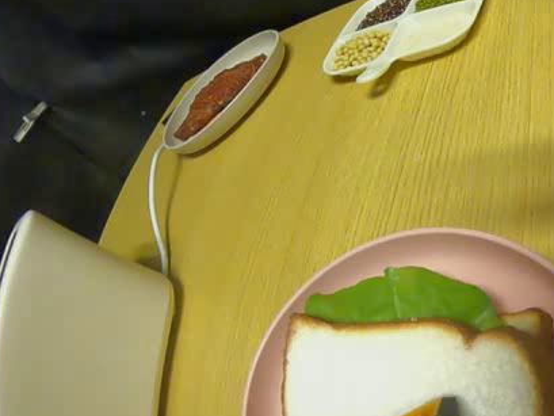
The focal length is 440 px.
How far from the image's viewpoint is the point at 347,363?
0.172m

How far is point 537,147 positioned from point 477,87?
8.7 centimetres

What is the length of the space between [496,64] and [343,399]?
0.272 metres

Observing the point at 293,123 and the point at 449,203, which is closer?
the point at 449,203

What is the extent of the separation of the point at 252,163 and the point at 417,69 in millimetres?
184

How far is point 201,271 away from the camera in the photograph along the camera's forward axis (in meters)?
0.402

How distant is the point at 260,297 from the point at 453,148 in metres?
0.179

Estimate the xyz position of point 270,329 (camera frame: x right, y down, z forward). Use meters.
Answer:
(-0.008, 0.074, 0.240)

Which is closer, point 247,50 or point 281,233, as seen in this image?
point 281,233

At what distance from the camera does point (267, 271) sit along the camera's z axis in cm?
33.0

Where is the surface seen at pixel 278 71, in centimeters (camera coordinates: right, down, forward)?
(-1.3, -18.8, 53.7)

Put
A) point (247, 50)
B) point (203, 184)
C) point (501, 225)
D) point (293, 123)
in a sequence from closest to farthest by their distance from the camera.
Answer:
point (501, 225), point (293, 123), point (203, 184), point (247, 50)

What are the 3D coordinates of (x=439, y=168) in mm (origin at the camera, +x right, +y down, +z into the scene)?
(100, -29, 261)

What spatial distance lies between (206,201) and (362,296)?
0.985ft

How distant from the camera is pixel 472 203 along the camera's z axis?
22.9 centimetres

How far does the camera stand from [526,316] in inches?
5.64

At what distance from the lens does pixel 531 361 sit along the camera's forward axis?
12.4 centimetres

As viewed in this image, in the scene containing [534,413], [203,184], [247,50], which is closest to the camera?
[534,413]

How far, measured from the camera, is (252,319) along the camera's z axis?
0.316 m

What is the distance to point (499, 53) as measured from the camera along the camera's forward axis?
0.936ft

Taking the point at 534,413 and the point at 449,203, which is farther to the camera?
the point at 449,203

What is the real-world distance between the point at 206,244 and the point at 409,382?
11.60 inches

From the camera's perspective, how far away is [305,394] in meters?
0.177
